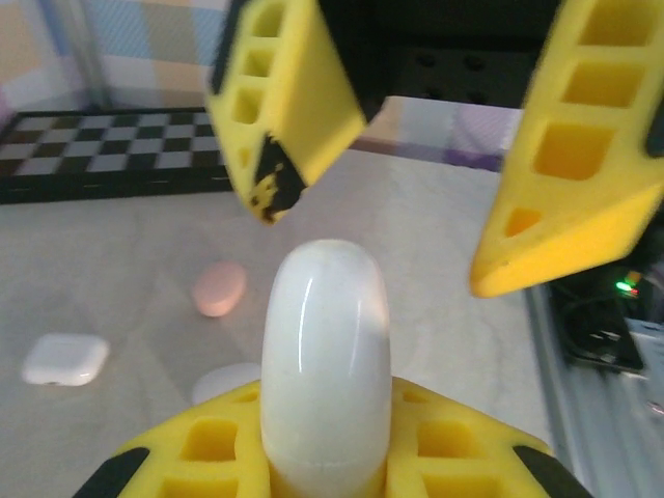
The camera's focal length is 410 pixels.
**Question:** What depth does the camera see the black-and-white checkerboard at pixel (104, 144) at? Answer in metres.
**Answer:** 0.542 m

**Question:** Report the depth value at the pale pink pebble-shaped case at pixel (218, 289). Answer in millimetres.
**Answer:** 382 mm

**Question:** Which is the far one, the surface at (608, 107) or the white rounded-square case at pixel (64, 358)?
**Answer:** the white rounded-square case at pixel (64, 358)

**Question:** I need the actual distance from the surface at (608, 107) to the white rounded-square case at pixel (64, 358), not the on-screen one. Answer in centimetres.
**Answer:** 38.0 cm

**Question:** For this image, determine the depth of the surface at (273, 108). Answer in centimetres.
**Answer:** 10.4 cm

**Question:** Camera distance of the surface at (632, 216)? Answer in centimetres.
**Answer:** 6.9 cm

